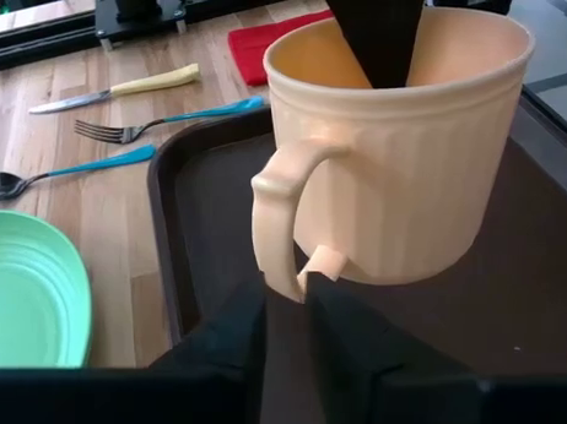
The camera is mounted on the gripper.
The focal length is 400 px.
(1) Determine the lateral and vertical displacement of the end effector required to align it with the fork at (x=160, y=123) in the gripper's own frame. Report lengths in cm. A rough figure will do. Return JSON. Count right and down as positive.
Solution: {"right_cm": -12, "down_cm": -1}
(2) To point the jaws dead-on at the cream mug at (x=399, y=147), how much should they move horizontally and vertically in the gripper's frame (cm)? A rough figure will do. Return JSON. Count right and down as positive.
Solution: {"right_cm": 3, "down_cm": -4}
